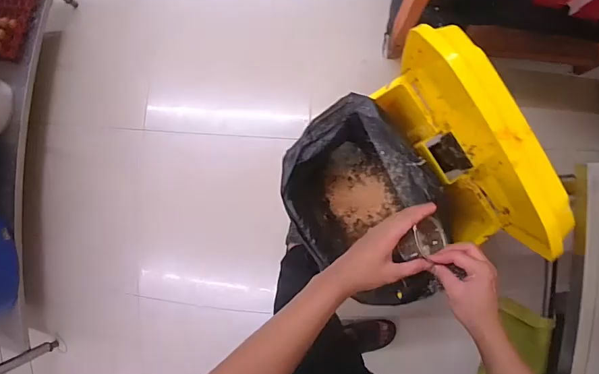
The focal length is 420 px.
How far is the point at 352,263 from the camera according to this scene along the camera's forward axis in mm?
537

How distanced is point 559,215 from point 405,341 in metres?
1.06

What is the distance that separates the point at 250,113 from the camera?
4.718ft

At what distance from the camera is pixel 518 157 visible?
0.46m

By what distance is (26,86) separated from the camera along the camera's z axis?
123.8cm

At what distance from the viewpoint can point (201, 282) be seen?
1352 mm

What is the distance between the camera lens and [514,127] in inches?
18.37

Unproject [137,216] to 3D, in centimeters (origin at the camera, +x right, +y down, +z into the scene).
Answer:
(-56.2, 11.7, 136.2)

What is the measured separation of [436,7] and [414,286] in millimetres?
956

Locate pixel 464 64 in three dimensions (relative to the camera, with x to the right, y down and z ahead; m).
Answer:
(0.205, -0.151, 0.474)

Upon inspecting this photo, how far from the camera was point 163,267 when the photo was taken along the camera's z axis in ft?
4.48

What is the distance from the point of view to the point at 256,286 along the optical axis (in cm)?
135.6

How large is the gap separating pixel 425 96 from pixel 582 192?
412 mm

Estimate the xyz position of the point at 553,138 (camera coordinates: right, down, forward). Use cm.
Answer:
(104.0, -17.2, 147.9)

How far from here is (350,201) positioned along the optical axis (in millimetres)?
1098
